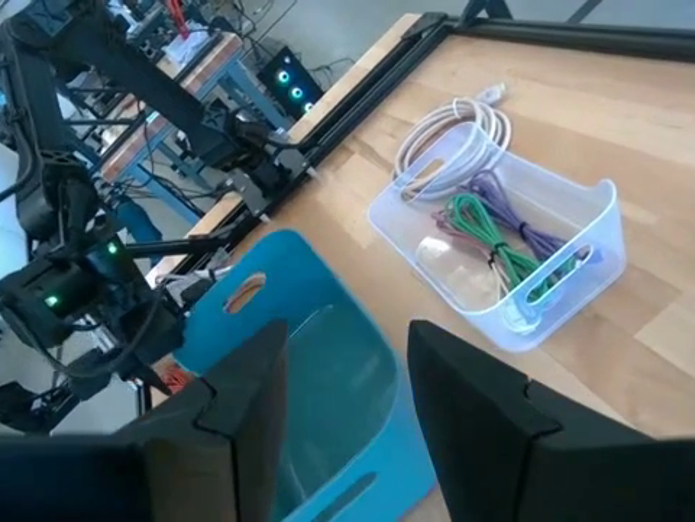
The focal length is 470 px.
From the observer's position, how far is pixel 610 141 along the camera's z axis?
1.503ft

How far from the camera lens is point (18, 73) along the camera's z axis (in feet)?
1.47

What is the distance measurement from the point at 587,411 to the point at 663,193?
0.40 metres

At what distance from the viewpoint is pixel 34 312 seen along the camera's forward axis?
390 millimetres

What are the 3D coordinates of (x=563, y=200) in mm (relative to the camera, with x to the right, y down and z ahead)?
(186, -52, 419)

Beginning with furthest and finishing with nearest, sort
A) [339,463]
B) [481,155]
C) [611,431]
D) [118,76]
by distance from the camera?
1. [118,76]
2. [481,155]
3. [339,463]
4. [611,431]

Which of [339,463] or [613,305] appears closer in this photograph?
[613,305]

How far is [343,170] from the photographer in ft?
2.36

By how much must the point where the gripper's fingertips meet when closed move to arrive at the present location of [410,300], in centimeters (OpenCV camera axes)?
(6.2, 2.2, 37.8)

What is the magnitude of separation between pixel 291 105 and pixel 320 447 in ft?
8.94

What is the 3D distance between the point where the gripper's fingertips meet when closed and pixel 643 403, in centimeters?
29.3

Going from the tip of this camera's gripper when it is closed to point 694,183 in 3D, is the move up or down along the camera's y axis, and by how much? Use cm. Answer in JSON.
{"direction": "up", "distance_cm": 7.9}

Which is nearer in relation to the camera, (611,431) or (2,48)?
(611,431)

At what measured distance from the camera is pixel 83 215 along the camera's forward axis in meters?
0.43

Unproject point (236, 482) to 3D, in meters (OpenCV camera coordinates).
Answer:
(-0.014, 0.028, 0.058)

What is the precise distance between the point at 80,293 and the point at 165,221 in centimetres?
201.9

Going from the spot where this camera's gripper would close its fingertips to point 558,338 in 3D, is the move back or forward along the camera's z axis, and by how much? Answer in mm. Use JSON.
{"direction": "forward", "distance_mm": 267}

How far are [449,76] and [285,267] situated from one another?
407 mm

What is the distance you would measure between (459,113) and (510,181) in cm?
17.6

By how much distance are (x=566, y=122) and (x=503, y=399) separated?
51.0cm

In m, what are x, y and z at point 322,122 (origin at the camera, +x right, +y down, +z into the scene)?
(-0.046, -0.241, 0.817)

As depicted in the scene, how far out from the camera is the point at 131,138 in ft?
6.09

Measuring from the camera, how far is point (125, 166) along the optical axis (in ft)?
6.07

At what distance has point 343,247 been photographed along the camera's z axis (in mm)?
608

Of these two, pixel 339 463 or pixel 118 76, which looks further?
pixel 118 76

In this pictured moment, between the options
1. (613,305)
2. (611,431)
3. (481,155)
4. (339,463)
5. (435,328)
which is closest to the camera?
(611,431)

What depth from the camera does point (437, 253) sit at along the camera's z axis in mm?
500
